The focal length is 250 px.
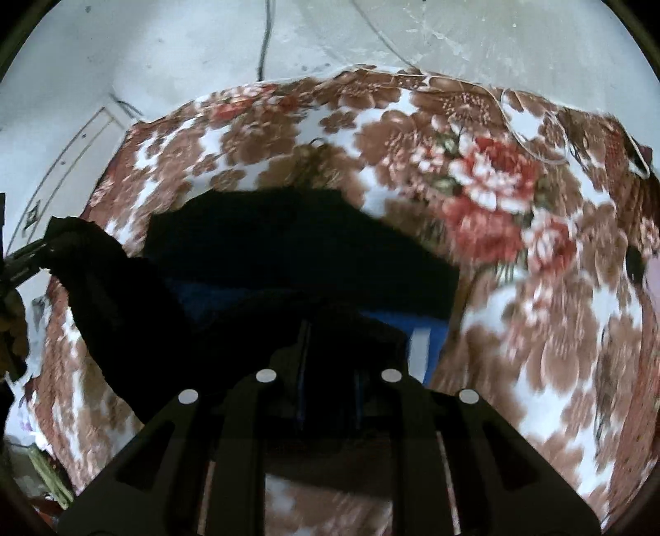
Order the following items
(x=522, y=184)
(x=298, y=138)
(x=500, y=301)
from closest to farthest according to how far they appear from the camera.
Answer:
1. (x=500, y=301)
2. (x=522, y=184)
3. (x=298, y=138)

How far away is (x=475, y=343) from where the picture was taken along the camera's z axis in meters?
0.276

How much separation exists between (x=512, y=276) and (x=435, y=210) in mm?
158

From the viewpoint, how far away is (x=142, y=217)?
490mm

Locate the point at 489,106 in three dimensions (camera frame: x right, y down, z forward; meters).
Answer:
(0.334, -0.338, 0.373)

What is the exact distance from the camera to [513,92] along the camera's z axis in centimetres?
34.3

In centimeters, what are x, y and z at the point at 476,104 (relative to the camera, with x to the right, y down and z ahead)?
(30.6, -34.2, 38.3)

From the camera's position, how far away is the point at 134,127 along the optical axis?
27.54 inches

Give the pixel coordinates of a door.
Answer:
[61, 165]

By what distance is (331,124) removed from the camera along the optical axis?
476 mm

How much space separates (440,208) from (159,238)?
487 mm

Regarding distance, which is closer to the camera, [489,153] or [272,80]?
[489,153]

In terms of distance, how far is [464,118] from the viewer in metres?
0.394

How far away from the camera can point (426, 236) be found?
0.351 meters

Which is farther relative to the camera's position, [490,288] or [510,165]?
[510,165]

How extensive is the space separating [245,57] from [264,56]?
0.062m

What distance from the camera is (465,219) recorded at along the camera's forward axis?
1.163 feet

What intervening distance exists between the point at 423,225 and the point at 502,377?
24.6 centimetres
